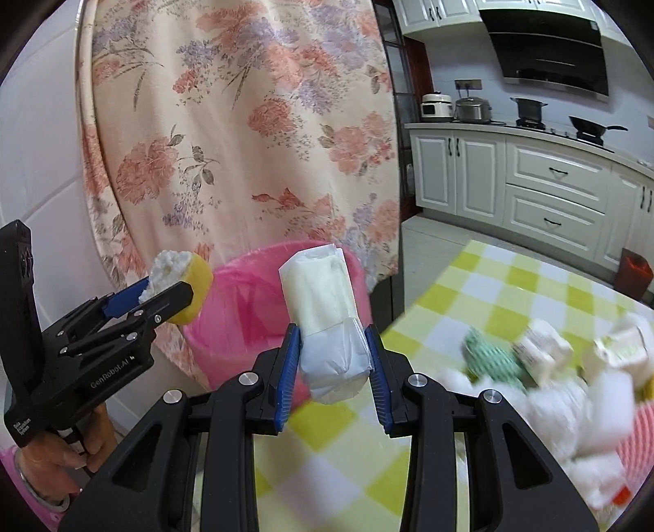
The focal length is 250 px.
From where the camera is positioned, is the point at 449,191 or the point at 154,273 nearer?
the point at 154,273

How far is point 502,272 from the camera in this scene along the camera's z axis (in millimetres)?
343

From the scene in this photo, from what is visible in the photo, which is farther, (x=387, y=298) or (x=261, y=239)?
(x=387, y=298)

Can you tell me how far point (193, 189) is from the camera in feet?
1.161

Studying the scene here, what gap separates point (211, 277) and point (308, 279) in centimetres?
9.7

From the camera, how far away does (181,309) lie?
0.514 ft

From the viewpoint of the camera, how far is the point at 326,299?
0.124 m

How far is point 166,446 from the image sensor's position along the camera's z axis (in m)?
0.044

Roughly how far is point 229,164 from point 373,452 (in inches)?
18.14

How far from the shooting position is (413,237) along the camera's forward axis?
5.805 feet

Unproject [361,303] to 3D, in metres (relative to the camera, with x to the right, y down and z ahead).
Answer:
(0.035, 0.035, 0.268)

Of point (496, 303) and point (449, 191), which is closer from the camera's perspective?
point (496, 303)

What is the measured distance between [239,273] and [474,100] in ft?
6.487

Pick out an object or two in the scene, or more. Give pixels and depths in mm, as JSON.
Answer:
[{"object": "white wrapped roll", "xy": [327, 319], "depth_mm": 116}, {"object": "table", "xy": [482, 295], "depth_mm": 316}]

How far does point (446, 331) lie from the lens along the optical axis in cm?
28.3

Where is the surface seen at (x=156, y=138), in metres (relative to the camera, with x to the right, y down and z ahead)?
(-0.259, -0.198, 0.275)

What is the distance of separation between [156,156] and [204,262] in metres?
0.252

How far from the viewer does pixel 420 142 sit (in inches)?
64.74
